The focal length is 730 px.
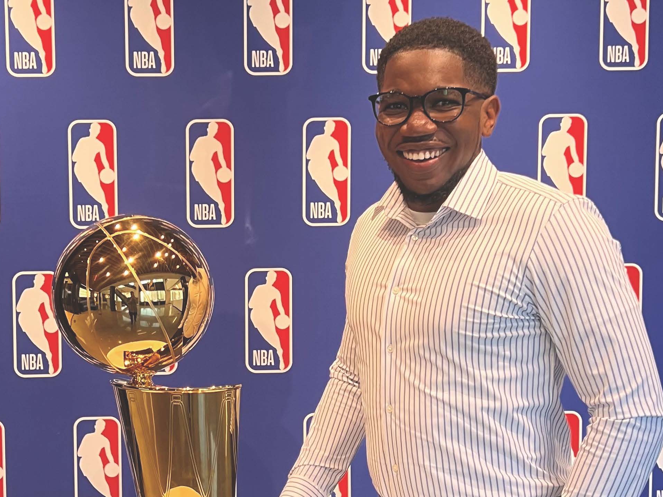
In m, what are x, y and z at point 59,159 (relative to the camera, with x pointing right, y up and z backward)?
(-0.72, 0.24, -1.87)

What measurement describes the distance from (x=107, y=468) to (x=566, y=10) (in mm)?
1746

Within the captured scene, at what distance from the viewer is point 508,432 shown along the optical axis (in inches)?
41.6

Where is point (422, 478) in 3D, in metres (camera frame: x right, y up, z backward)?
(0.14, -0.34, -1.10)

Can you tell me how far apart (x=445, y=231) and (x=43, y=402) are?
1345 mm

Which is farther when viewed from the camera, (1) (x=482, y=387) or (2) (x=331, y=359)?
(2) (x=331, y=359)

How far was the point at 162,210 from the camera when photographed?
1.91 meters

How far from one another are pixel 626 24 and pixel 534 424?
4.25ft

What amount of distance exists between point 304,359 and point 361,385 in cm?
78

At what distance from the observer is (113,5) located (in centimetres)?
185

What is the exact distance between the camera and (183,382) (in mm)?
1964

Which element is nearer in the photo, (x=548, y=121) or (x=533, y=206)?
(x=533, y=206)

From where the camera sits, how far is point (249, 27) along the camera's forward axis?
189 centimetres

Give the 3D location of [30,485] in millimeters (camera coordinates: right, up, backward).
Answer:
(-833, -658, -1960)

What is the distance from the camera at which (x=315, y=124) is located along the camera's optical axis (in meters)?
1.92

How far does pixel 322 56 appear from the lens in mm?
1902

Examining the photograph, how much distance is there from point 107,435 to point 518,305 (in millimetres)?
1359

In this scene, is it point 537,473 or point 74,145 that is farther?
point 74,145

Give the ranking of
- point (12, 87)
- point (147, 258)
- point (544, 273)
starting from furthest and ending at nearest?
point (12, 87)
point (147, 258)
point (544, 273)

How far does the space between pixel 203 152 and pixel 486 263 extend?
106 centimetres

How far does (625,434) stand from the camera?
0.97 m

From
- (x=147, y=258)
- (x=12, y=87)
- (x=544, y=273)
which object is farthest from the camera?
(x=12, y=87)

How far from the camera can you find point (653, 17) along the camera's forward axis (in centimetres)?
195
